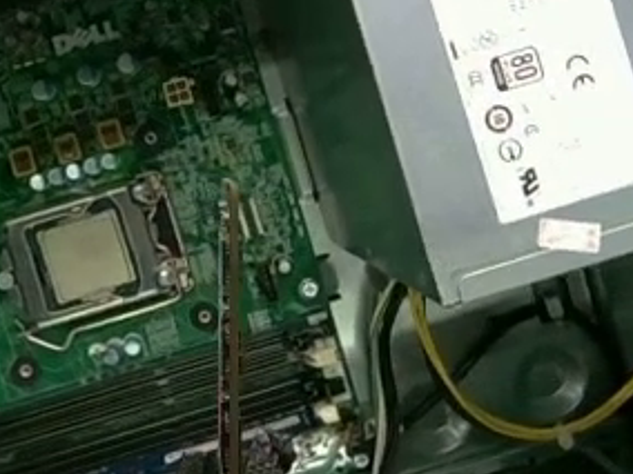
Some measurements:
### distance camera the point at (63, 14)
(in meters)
0.337 m

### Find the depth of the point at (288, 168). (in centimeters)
36.0 cm

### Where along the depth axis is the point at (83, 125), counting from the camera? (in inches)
13.5 in

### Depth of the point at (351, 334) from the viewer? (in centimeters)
37.7 cm

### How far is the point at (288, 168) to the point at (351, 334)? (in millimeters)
74 mm

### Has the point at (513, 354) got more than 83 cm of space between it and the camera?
no

